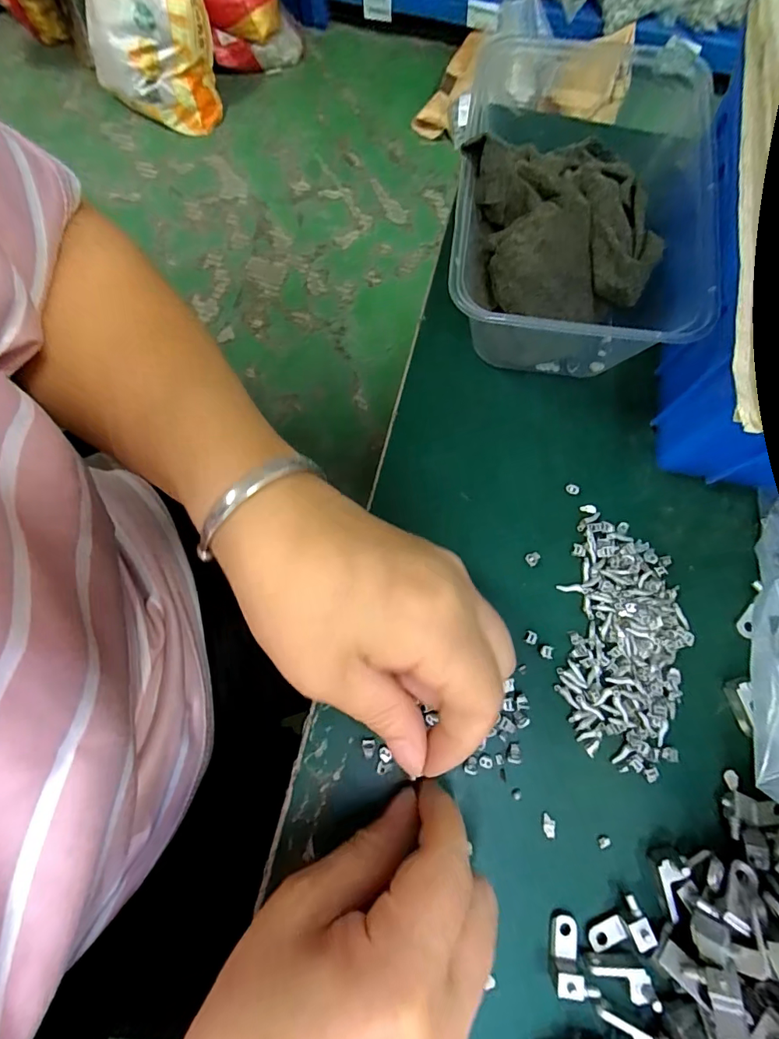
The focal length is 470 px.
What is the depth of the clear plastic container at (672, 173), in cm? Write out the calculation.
Edges: (578, 40), (578, 377)
Real size ~ 16.8 cm
Apparent size = 377 - 40 = 337 px
Distance from the camera = focal length * real size / apparent size = 470 * 16.8 / 337 = 23.4 cm
